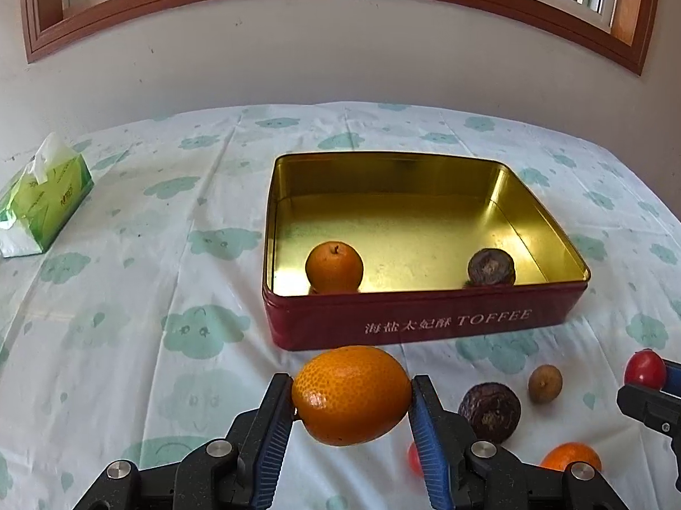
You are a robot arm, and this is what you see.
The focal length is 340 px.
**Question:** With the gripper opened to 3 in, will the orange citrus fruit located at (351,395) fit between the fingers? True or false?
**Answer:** true

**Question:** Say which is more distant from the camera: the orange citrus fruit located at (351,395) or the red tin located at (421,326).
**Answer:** It's the red tin.

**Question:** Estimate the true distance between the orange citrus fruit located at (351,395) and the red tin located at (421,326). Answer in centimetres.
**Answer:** 12.3 cm or so.

